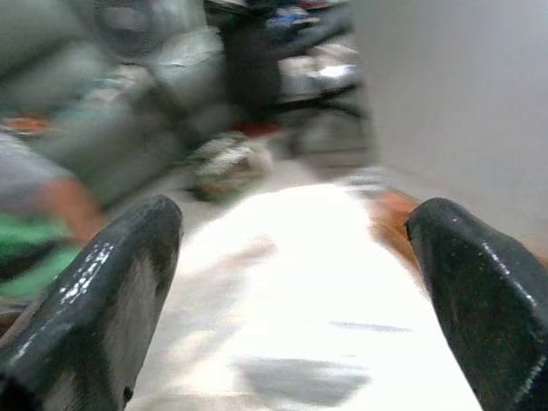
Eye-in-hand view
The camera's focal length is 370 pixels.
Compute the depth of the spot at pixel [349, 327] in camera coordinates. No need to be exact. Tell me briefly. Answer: 0.92 m, roughly.
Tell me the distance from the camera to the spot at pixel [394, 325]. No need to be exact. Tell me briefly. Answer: The spot at pixel [394, 325] sits about 0.89 m away.
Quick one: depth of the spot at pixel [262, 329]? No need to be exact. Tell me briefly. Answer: It's 1.00 m away.
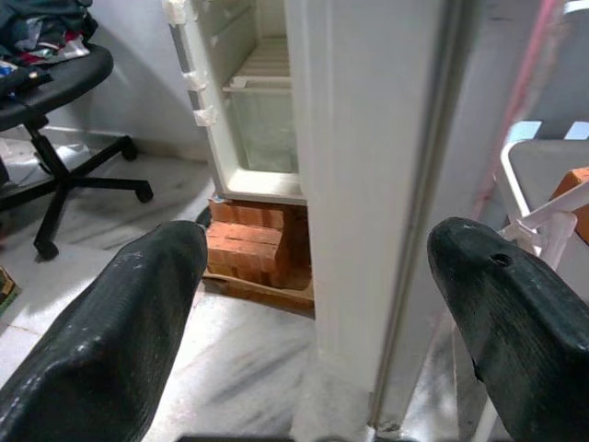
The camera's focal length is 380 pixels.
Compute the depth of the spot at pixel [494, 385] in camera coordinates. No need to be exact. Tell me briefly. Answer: 0.07 m, roughly.
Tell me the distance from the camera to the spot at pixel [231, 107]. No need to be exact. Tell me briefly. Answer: The spot at pixel [231, 107] sits about 0.85 m away.
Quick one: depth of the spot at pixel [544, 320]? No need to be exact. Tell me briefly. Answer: It's 0.06 m away.
